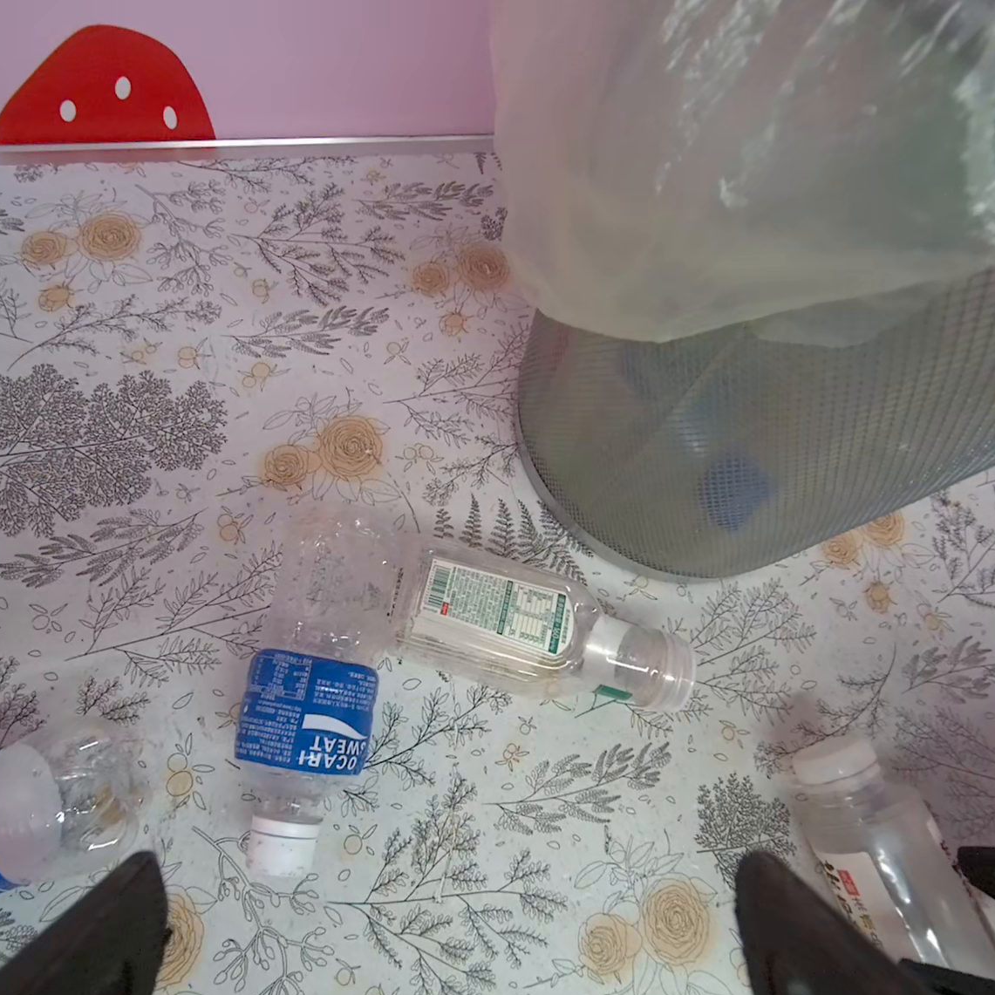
1. To approach the blue POCARI SWEAT label at (309, 703) from its side facing away from the gripper, should you come in from the right or left, in the camera's view?
Left.
2. If you had to point to where the blue POCARI SWEAT label at (309, 703) isn't, would you point left or right of centre?
Right.
